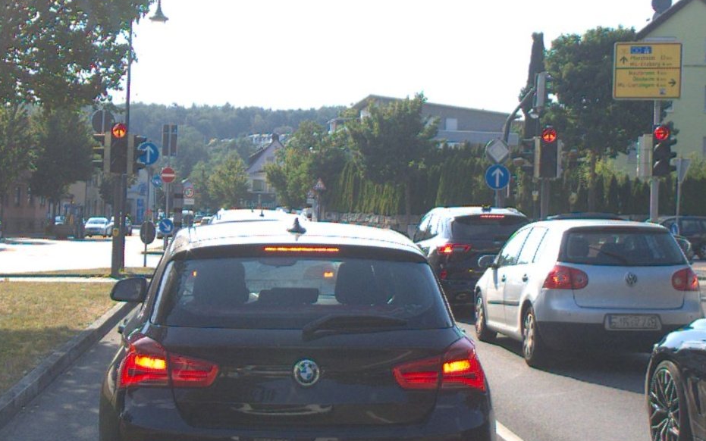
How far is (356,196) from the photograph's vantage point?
251 ft

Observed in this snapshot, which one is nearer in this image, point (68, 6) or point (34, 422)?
point (34, 422)

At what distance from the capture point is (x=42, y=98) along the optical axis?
17384 mm

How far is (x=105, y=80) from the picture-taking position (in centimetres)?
1711

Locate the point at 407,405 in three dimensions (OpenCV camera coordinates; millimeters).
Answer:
(218, 713, 4982)

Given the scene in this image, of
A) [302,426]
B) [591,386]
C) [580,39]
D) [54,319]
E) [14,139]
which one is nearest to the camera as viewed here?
[302,426]

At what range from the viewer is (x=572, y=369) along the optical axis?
40.8 feet

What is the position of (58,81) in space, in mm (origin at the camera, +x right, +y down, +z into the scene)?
(-4062, -1829, 16610)

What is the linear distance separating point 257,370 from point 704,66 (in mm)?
69603

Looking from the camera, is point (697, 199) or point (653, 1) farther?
point (653, 1)

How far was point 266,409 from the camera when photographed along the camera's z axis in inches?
191

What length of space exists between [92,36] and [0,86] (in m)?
1.34

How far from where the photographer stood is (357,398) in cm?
489

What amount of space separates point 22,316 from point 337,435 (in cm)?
1241

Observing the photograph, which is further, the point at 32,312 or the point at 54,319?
the point at 32,312

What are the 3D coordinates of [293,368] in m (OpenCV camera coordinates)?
(-0.23, 0.56, 4.83)

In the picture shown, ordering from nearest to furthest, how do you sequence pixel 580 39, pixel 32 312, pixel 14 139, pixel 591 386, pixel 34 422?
1. pixel 34 422
2. pixel 591 386
3. pixel 32 312
4. pixel 580 39
5. pixel 14 139

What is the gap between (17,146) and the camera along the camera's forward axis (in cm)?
7499

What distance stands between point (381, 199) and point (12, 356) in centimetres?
5858

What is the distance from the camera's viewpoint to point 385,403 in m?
4.89

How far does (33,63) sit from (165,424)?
39.9 ft

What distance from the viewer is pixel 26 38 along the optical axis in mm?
16503

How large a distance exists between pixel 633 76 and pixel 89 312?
53.5 ft
